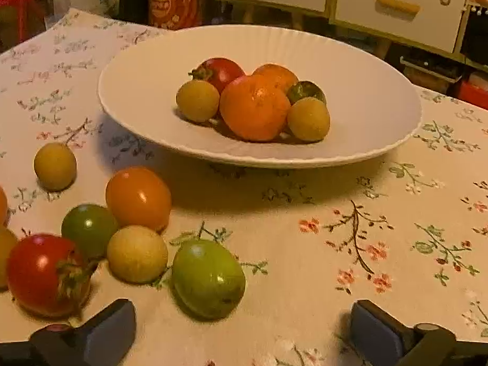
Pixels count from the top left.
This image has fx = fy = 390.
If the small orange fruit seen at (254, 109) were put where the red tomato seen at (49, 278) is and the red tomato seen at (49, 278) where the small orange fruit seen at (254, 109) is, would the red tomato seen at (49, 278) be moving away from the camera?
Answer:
Yes
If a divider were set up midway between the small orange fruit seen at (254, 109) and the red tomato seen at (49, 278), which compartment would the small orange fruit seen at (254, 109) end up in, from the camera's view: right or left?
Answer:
Right
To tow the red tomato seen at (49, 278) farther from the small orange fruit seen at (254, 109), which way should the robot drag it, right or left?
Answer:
Left
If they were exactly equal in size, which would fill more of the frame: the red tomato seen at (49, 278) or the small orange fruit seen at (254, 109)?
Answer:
The red tomato
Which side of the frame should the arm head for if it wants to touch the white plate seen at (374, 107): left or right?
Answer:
Right
